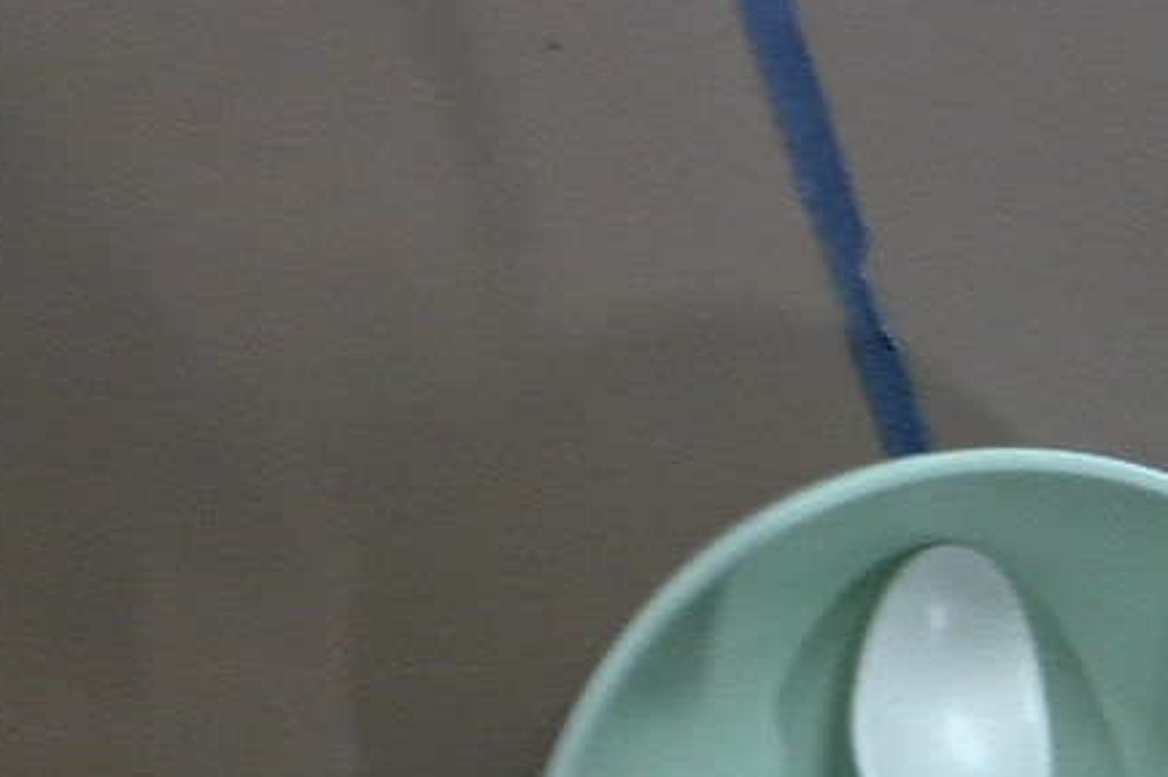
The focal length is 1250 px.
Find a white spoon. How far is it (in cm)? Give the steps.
Position in the image: (948, 710)
Edge pixels: (856, 752), (1050, 752)
Size in pixels = 1050 - 856 = 194 px
Real size ≈ 3.2 cm
Distance = focal length * real size / size in pixels = 1250 * 3.2 / 194 = 20.6 cm
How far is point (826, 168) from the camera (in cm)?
21.8
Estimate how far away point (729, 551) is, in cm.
17.7
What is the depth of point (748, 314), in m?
0.219
